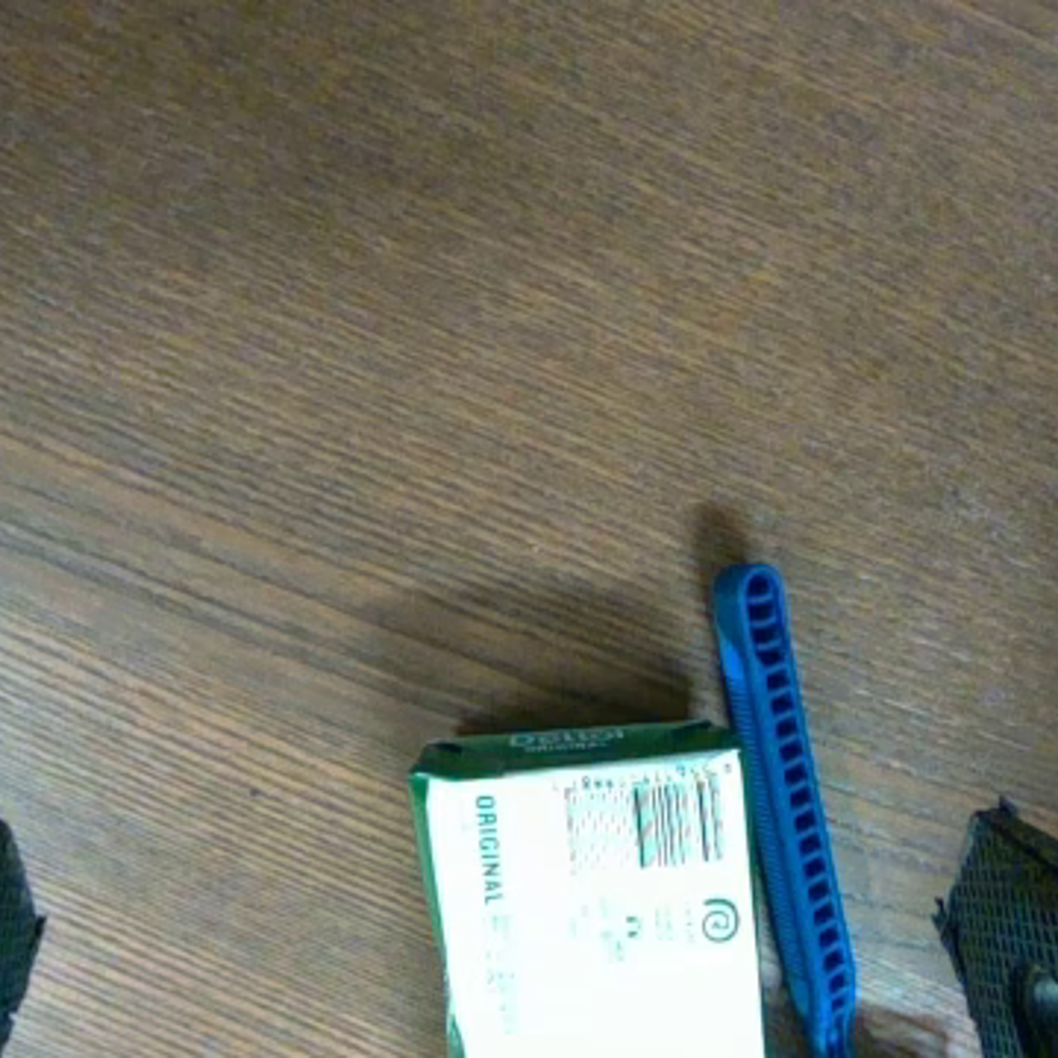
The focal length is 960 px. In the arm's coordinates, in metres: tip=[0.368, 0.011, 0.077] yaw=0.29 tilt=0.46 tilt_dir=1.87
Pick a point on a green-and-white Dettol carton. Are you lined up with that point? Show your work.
Green-and-white Dettol carton: at (586, 853)
Spot straight below the gripper: (495, 707)
Gap right in the image ≈ 0.015 m
Gap up in the image ≈ -0.018 m
Image right, in the arm's axes = (cos(yaw), sin(yaw)) = (cos(0.29), sin(0.29)) = (0.958, 0.286)
Image up, in the arm's axes = (-sin(yaw), cos(yaw)) = (-0.286, 0.958)
Move = gap right * image right + gap up * image up = 0.015 * (0.958, 0.286) + (-0.018) * (-0.286, 0.958) = (0.020, -0.013) m
Target = tip + move = (0.368, 0.011) + (0.020, -0.013) = (0.388, -0.002) m
Length of the move = sqrt(0.020^2 + (-0.013)^2) = 0.024 m
Lined up (within 0.02 m)? 0.024 >= 0.02, so no
